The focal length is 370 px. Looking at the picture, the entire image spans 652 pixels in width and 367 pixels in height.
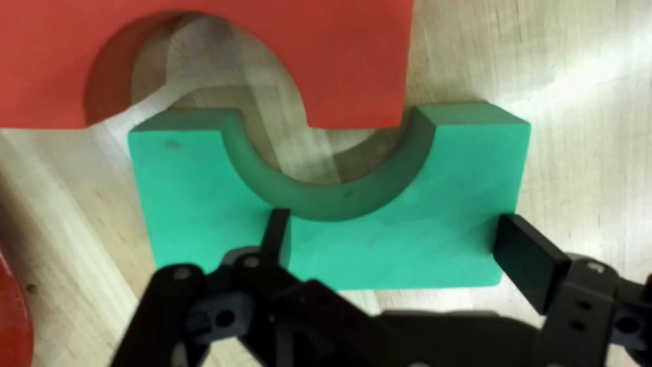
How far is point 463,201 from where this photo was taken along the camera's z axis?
0.506 ft

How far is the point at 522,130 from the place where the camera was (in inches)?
5.61

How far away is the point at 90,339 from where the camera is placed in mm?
228

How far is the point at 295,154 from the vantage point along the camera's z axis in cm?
18.1

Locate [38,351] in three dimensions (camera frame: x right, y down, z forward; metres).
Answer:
(-0.178, 0.104, 0.231)

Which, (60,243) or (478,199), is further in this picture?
(60,243)

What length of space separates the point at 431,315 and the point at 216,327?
62 millimetres

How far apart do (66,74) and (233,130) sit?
2.38 inches

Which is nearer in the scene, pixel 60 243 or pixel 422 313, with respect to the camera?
pixel 422 313

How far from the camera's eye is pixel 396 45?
0.417ft

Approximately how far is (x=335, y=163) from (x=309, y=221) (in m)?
0.038

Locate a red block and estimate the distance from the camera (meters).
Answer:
[356, 61], 0.129 meters

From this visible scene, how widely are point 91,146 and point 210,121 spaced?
0.071 metres

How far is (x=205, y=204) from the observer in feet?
0.501

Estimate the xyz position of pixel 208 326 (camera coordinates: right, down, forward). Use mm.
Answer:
(-34, 42, 109)

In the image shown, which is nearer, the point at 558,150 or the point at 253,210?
the point at 253,210

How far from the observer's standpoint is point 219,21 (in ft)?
0.517

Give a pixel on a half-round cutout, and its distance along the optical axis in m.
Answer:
(397, 255), 0.165 m

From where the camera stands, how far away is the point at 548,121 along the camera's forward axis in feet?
0.574
